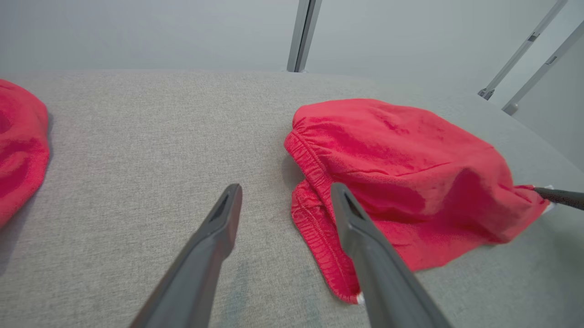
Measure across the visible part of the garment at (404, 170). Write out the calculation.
Physical span: about 18.0 cm
Edge pixels: (376, 100), (443, 265)
Apparent span = sqrt((443 - 376)^2 + (265 - 100)^2) = 178 px
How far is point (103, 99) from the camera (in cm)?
25.8
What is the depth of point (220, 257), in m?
0.079
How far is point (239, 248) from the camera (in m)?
0.172
